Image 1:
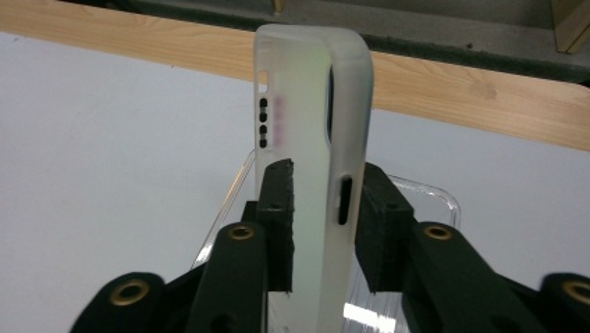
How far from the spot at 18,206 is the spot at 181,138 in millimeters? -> 130 mm.
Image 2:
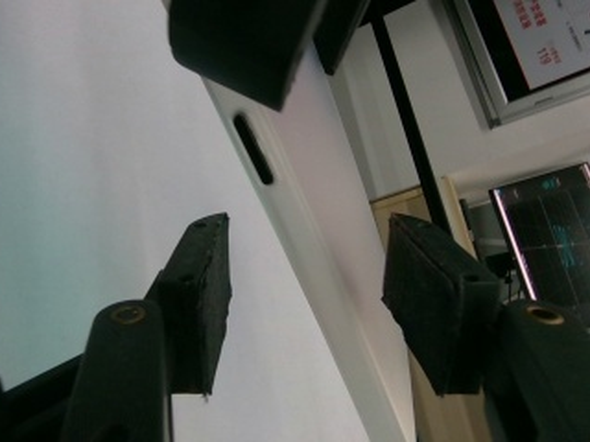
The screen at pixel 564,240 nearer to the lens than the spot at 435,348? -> Nope.
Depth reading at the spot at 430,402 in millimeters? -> 1334 mm.
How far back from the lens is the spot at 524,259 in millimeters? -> 1620 mm.
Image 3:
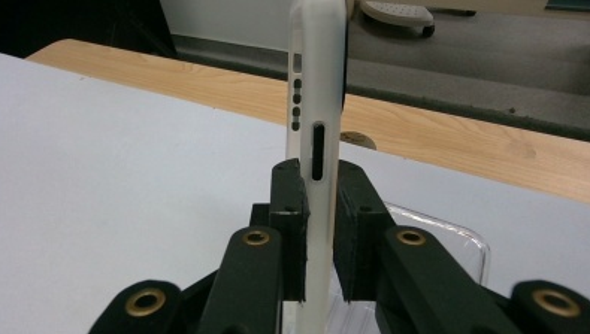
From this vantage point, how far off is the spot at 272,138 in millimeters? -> 307 mm.
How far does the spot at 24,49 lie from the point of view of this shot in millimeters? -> 1106 mm.
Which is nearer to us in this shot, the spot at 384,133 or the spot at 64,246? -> The spot at 64,246.
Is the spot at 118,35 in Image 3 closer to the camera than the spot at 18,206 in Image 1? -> Nope.
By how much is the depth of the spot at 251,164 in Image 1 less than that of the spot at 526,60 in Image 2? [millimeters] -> 1052 mm.
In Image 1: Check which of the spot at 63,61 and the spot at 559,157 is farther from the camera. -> The spot at 63,61.
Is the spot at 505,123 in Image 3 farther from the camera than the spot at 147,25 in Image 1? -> Yep.
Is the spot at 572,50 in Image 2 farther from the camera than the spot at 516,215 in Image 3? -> Yep.
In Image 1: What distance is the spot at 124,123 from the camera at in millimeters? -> 264 mm.
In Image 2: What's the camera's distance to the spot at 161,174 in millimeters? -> 245 mm.
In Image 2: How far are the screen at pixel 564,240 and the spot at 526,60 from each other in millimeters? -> 709 mm.
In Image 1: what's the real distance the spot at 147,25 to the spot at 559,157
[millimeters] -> 442 mm.
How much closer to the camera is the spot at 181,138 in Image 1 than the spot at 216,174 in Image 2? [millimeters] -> 53 mm.
